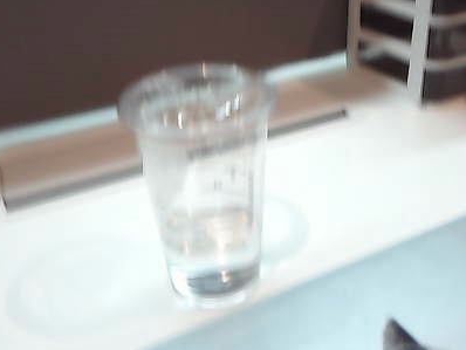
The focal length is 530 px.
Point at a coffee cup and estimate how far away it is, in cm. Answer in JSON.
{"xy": [199, 182], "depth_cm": 30.1}
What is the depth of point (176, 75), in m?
0.339
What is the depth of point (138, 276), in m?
0.383
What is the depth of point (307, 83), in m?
0.690
